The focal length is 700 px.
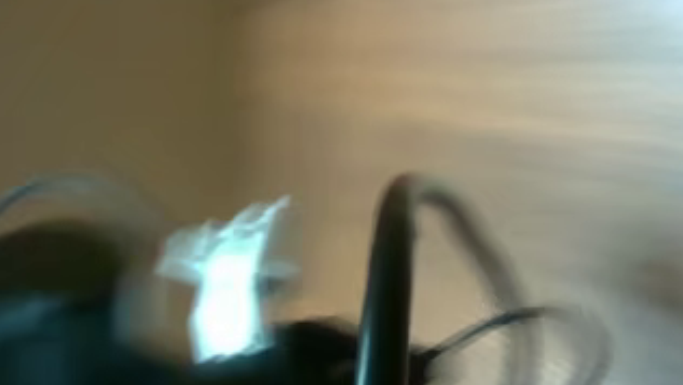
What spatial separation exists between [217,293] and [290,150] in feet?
1.557

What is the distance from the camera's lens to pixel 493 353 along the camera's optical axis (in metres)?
0.486

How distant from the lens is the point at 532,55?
0.440 meters

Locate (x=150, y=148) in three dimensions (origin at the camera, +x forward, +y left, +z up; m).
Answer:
(0.919, 0.246, 0.056)

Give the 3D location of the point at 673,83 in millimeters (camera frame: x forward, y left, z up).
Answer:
(351, -168, 55)

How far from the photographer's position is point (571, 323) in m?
0.419

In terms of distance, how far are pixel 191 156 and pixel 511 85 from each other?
0.573 metres

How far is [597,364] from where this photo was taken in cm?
40.0

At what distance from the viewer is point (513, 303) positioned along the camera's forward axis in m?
0.465

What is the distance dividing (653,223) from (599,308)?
0.063 meters

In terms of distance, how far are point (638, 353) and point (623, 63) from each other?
15.8 cm

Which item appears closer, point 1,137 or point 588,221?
point 588,221

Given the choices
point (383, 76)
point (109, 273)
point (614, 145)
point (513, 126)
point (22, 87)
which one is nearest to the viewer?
point (109, 273)

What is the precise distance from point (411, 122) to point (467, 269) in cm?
13.2

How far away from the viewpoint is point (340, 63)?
0.672 meters

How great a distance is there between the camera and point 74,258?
25.6 centimetres

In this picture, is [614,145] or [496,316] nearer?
[614,145]

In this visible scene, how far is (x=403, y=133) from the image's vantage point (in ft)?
1.898

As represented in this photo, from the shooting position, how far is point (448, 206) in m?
0.526

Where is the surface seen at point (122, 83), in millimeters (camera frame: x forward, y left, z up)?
(891, 272, 135)

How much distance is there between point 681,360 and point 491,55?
0.231 m

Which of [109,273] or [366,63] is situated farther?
[366,63]

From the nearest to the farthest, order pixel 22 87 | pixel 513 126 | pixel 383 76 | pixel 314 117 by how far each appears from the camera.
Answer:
pixel 513 126
pixel 383 76
pixel 314 117
pixel 22 87
